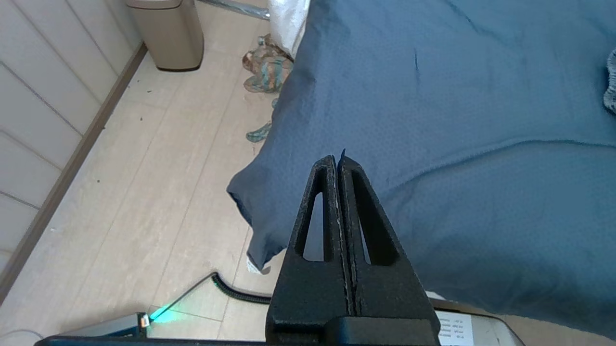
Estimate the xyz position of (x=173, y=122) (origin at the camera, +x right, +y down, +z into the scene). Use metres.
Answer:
(-0.446, -0.181, 1.024)

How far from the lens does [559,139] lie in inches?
18.03

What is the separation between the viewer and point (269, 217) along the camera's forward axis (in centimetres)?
47.6

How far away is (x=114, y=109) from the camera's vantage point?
40.06 inches

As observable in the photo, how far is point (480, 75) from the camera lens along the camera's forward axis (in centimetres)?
48.6

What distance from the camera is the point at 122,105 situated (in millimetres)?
1029

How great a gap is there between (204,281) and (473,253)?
68.4 cm

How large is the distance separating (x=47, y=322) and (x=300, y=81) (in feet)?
2.813

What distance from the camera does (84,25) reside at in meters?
0.761

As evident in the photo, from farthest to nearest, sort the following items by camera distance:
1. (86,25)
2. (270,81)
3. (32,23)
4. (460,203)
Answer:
(270,81) → (86,25) → (32,23) → (460,203)

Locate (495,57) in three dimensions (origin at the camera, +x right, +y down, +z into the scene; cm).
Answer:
(30.5, -19.6, 50.7)

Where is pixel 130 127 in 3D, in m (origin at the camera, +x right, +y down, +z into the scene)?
(-0.575, -0.163, 0.999)

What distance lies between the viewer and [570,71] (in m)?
0.513

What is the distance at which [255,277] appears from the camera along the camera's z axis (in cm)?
87.2

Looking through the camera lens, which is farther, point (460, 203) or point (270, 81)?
point (270, 81)

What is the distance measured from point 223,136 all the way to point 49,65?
0.463m

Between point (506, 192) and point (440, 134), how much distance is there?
116 mm

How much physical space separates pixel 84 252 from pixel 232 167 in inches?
17.96

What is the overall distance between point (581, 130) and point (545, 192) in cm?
13.5

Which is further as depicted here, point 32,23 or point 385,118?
point 32,23

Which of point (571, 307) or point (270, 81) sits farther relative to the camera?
point (270, 81)

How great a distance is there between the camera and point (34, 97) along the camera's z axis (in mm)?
661

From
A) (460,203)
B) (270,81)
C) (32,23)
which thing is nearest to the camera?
(460,203)
